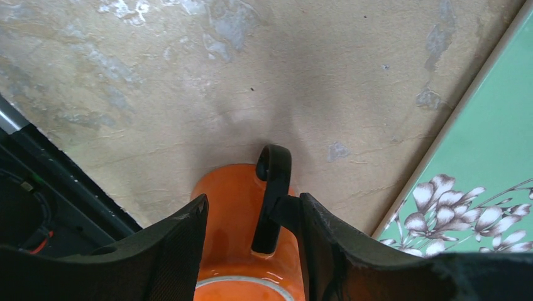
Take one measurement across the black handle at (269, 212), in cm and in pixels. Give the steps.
Real size ≈ 6.1 cm
Edge pixels: (266, 253), (275, 145)
Size in the image = sqrt((275 - 266)^2 + (253 - 145)^2) = 108 px
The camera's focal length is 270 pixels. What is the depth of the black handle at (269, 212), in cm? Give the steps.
Depth = focal length * real size / size in the image = 270 * 6.1 / 108 = 15.2 cm
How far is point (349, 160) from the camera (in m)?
0.203
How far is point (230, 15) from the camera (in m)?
0.148
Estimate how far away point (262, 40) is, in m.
0.155
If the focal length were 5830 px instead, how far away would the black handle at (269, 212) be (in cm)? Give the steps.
Depth = focal length * real size / size in the image = 5830 * 6.1 / 108 = 329.3 cm
